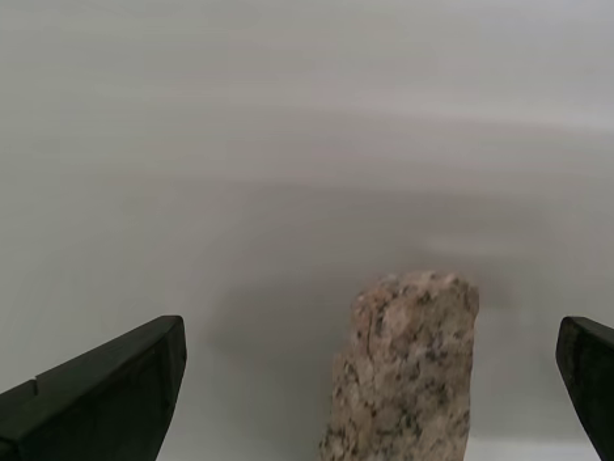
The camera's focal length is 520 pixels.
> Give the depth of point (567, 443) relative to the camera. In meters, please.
~0.113 meters
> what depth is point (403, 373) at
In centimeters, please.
~8.1 centimeters
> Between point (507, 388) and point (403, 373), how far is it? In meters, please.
~0.049 meters
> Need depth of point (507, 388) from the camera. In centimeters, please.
~11.6 centimeters
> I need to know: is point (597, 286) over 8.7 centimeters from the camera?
yes
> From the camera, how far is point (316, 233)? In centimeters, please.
~12.3 centimeters
